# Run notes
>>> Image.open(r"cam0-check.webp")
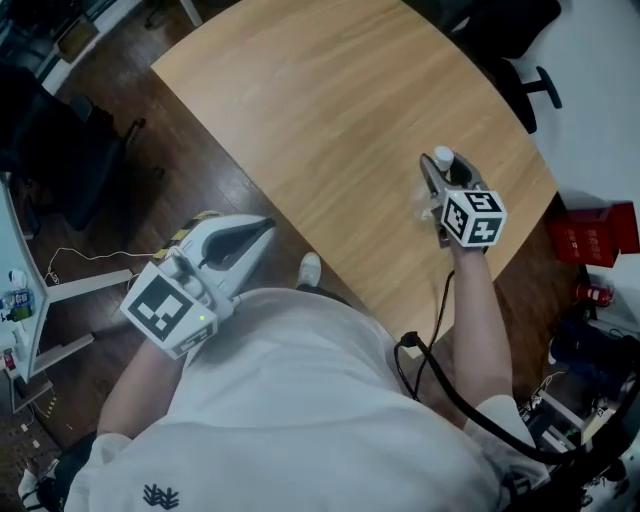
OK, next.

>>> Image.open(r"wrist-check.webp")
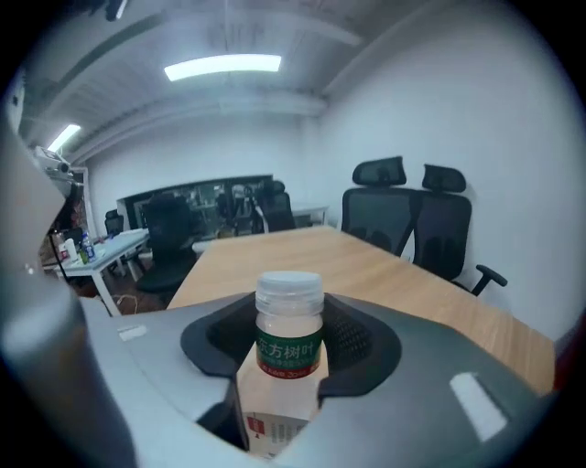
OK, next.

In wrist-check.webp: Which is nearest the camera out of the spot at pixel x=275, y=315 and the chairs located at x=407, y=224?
spot at pixel x=275, y=315
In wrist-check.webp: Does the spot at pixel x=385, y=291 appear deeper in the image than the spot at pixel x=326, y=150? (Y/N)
N
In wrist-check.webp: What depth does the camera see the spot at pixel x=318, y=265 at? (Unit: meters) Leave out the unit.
0.436
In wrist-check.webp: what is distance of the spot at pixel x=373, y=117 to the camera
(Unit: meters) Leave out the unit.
0.937
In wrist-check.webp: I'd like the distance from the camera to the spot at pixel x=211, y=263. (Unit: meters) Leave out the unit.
0.462
